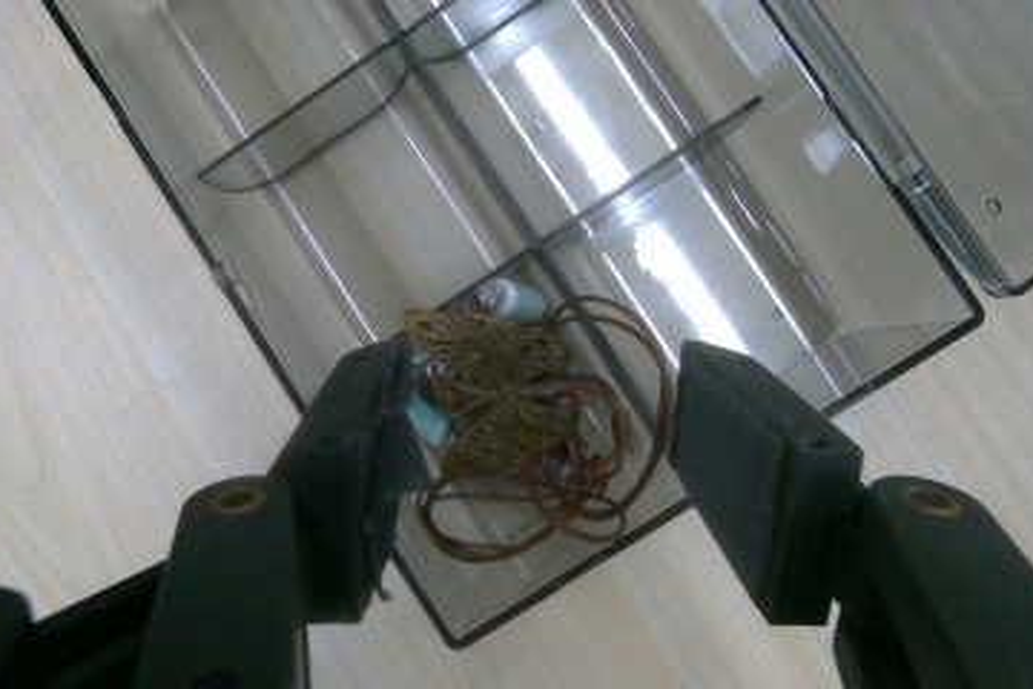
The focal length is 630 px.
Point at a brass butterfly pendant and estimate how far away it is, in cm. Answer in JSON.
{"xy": [500, 383], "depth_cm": 14.6}
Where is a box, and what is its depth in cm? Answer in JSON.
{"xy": [710, 162], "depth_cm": 16.7}
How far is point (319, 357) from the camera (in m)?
0.174
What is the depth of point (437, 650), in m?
0.172
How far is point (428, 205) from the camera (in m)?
0.172
